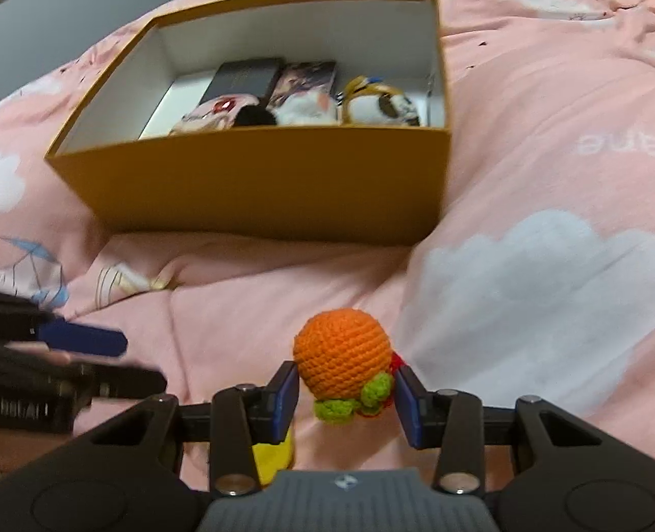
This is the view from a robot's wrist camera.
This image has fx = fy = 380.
From the viewpoint of this photo, the pink bedspread @ (583, 144) is 14.6 centimetres away.
The camera is separated from the point at (268, 285) by 25.3 centimetres.
Looking through the camera, the point at (124, 56) is about 29.7 centimetres away.
From the lens, the point at (153, 68) is about 34.7 centimetres away.
The point at (460, 214) appears at a camera distance of 18.7 centimetres.
The camera depth at the point at (324, 206) is 24.8 centimetres.
